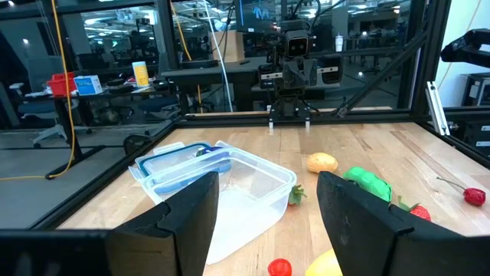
**If the gripper sweeps from the far left of the camera view to the far right, does it pass the yellow toy lemon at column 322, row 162 after or before passing its current position? Format: JSON**
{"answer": "after"}

**Suppose a radar at the camera lens pinged once. Would the echo off the red pepper at column 276, row 265 arrive after the echo off the yellow toy lemon? Format: JSON**
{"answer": "no"}

**To bring the yellow toy lemon within the gripper's grasp, should the gripper travel toward the camera image's right side? Format: JSON**
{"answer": "yes"}

**Which of the yellow toy lemon or the red pepper at column 276, row 265 survives longer if the picture is cropped downward from its top? Format: JSON**
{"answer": "the red pepper"}

